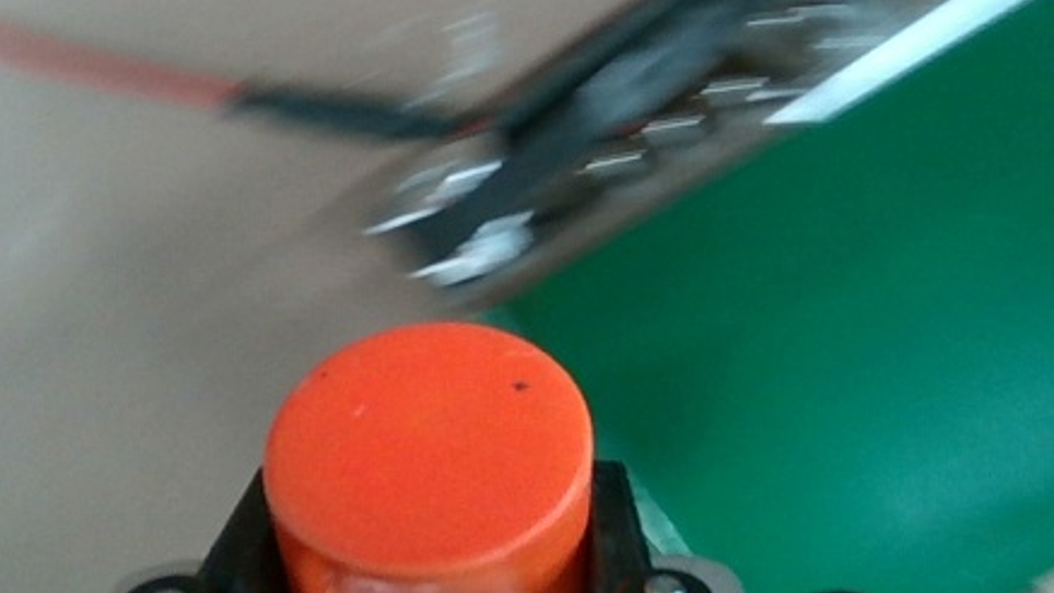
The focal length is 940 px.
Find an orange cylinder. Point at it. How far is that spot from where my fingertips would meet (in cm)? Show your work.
Where the fingertips would meet: at (443, 513), depth ≈ 16.4 cm
Orange cylinder: at (428, 461), depth ≈ 12.5 cm
Forward = object depth - fingertip depth = 12.5 - 16.4 = -3.9 cm
Right of the fingertips ≈ 0.0 cm
Down from the fingertips ≈ -2.2 cm
Distance = √(forward² + right² + down²) = √((-3.9)² + 0.0² + (-2.2)²) = 4.5 cm
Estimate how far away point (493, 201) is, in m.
0.193
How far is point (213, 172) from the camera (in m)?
0.252
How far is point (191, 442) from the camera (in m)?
0.279
